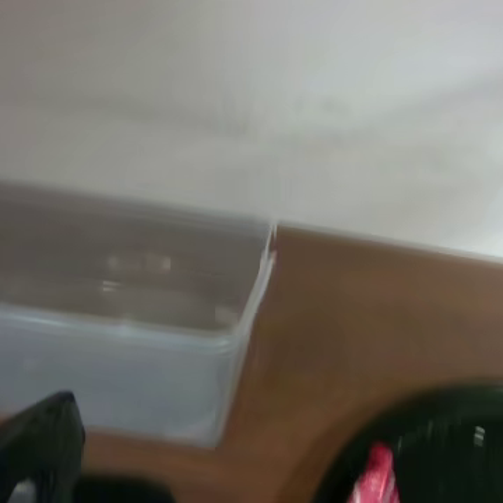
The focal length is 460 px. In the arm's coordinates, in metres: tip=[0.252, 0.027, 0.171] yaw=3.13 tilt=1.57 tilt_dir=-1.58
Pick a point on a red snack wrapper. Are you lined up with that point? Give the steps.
Red snack wrapper: at (370, 481)
Going straight down, the gripper lands: below the image
Error right in the image ≈ 0.054 m
Error up in the image ≈ 0.092 m
Image right, in the arm's axes = (cos(yaw), sin(yaw)) = (cos(3.13), sin(3.13)) = (-1.000, 0.012)
Image up, in the arm's axes = (-sin(yaw), cos(yaw)) = (-0.012, -1.000)
Move = error right × image right + error up × image up = 0.054 × (-1.000, 0.012) + 0.092 × (-0.012, -1.000) = (-0.055, -0.091) m
New position = tip + move = (0.252, 0.027) + (-0.055, -0.091) = (0.197, -0.064) m
Distance to move = √((-0.055)² + (-0.091)²) = 0.106 m
Lined up (within 0.02 m)? 0.106 ≥ 0.02, so no
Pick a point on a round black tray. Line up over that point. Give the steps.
Round black tray: at (452, 432)
Going straight down, the gripper lands: below the image
Error right in the image ≈ 0.133 m
Error up in the image ≈ 0.171 m
Image right, in the arm's axes = (cos(yaw), sin(yaw)) = (cos(3.13), sin(3.13)) = (-1.000, 0.012)
Image up, in the arm's axes = (-sin(yaw), cos(yaw)) = (-0.012, -1.000)
Move = error right × image right + error up × image up = 0.133 × (-1.000, 0.012) + 0.171 × (-0.012, -1.000) = (-0.135, -0.169) m
New position = tip + move = (0.252, 0.027) + (-0.135, -0.169) = (0.117, -0.142) m
Distance to move = √((-0.135)² + (-0.169)²) = 0.216 m
Lined up before the move (within 0.02 m)? 0.216 ≥ 0.02, so no
